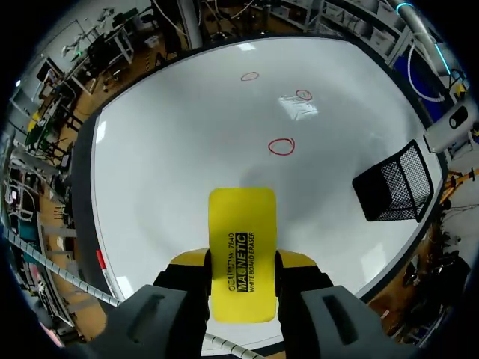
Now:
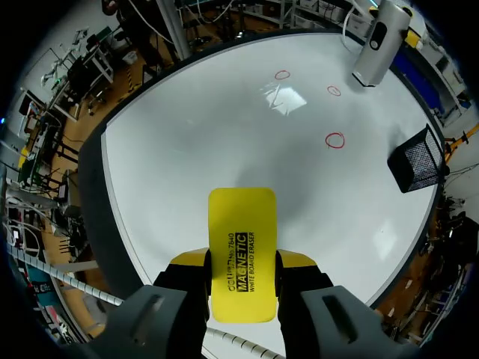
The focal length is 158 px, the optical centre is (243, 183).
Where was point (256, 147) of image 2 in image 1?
[195, 145]
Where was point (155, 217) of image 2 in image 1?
[114, 192]
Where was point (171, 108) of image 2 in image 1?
[146, 104]
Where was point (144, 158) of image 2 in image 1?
[118, 144]
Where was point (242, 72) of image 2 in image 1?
[213, 73]
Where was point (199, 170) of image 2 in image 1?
[149, 160]
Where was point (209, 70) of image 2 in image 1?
[187, 70]
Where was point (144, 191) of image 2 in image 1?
[112, 171]
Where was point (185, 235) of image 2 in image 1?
[130, 210]
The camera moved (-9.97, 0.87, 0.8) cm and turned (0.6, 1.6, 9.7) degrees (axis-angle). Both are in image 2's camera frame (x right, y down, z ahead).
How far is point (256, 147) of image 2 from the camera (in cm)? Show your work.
In image 1: (195, 145)
Lens distortion: small
With the camera's turn undone = (195, 145) rotated by (-0.6, -1.6, -9.7) degrees = (185, 155)
Disparity in x = 185 - 256 = -71 px
Pixels from centre = 185 - 243 = -58 px
Depth = (focal length * move right - pixels from centre * move ahead) / disparity = (158 * (-9.97) - (-58) * 0.8) / (-71) = (-1575.26 - (-46.4)) / (-71) = -1528.86 / (-71) = 21.5 cm
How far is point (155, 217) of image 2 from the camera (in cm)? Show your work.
In image 1: (114, 192)
Lens distortion: too large to triangulate
Depth by eye ~ 19.3 cm
